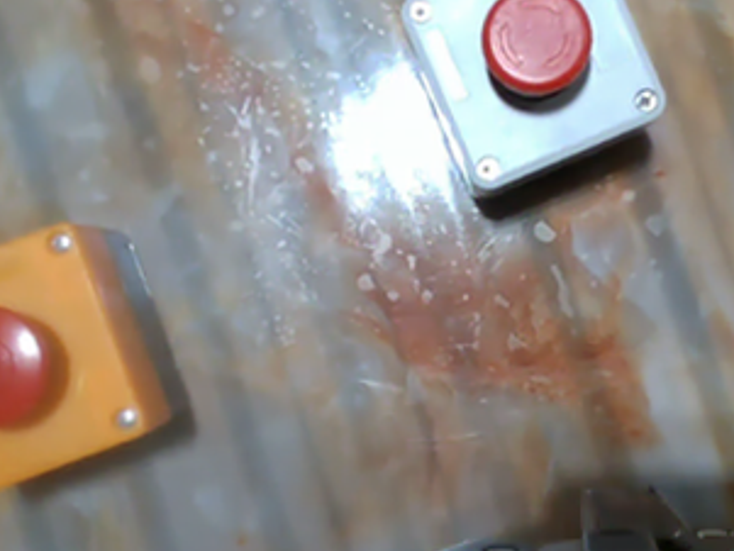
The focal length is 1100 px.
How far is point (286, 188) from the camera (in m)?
0.443
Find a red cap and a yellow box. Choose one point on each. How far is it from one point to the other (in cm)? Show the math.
Red cap: pixel (535, 25), depth ≈ 34.5 cm
Yellow box: pixel (47, 276), depth ≈ 37.9 cm
Offset in the image plane ≈ 18.2 cm
Depth offset = 37.9 − 34.5 = 3.4 cm
Total distance = √(offset in the image plane² + depth offset²) = √(18.2² + 3.4²) = 18.5 cm
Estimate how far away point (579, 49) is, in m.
0.346
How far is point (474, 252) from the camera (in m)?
0.441
